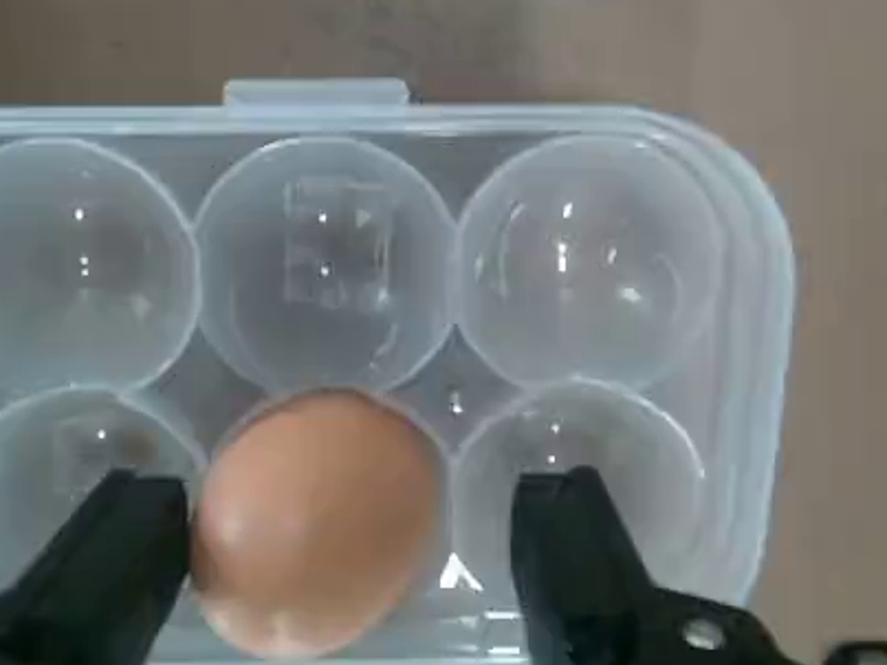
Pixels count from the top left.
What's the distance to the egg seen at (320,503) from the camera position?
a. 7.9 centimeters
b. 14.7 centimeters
b.
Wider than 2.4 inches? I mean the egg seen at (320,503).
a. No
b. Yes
a.
